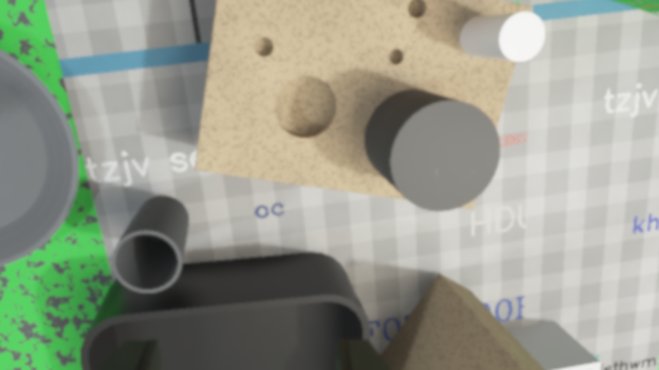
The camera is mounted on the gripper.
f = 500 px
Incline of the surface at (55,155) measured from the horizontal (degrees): 26
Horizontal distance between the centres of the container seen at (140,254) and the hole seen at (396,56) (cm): 16.0
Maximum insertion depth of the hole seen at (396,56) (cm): 0.7
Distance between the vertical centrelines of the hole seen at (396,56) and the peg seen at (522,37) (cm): 4.2
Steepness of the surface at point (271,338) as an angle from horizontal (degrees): 0
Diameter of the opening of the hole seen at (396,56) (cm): 0.8
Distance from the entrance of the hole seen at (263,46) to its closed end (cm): 0.7
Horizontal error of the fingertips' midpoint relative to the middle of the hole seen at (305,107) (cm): 4.9
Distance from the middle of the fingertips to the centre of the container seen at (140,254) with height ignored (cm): 6.1
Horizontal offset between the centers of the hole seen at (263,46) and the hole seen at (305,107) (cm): 3.5
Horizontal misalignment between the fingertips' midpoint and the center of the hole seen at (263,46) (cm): 6.7
